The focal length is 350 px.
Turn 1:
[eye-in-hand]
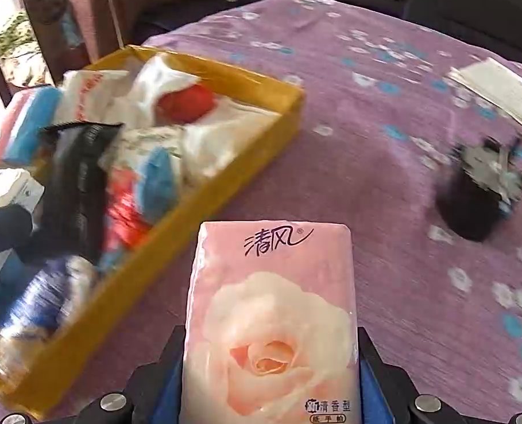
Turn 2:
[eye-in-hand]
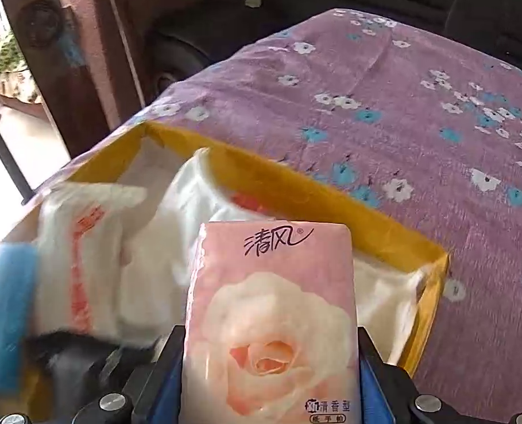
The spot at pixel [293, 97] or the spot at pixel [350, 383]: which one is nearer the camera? the spot at pixel [350, 383]
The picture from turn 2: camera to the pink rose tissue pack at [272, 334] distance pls 9.9cm
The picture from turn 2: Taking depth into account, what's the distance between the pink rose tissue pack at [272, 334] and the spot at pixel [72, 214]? 13.6cm
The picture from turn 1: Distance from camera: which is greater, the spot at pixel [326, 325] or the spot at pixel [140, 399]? the spot at pixel [326, 325]
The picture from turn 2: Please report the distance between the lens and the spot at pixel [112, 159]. 23.8cm
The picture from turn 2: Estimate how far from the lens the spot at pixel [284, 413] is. 8.6cm
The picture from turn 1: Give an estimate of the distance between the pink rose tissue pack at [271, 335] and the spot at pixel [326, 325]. 1.7cm
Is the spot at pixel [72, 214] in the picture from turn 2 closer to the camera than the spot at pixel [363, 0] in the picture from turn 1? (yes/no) yes
